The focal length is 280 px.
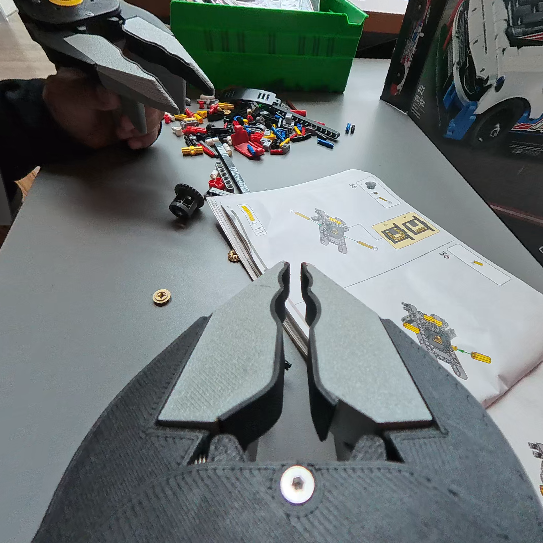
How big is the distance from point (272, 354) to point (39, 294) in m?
0.224

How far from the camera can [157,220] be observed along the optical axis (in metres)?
0.283

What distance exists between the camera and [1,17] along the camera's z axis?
3377 millimetres

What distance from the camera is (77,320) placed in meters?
0.211

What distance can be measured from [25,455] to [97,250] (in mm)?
154

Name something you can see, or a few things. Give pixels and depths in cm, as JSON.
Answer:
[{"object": "green bin", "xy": [269, 40], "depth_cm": 45.2}]

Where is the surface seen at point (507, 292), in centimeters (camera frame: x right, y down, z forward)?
(19.5, 1.8, 21.2)

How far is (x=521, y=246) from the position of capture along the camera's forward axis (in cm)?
26.7

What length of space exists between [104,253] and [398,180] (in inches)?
12.76

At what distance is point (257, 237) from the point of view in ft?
0.836

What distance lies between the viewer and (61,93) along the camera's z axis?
30.4 cm

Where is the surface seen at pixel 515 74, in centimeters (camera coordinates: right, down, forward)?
(25.4, -20.2, 28.2)

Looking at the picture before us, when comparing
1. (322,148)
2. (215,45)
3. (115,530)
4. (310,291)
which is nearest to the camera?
(115,530)

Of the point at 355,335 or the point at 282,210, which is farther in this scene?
the point at 282,210

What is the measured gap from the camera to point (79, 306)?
0.218m

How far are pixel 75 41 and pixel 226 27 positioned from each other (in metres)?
0.269

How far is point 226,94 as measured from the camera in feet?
1.486

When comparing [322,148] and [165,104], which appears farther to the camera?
[322,148]
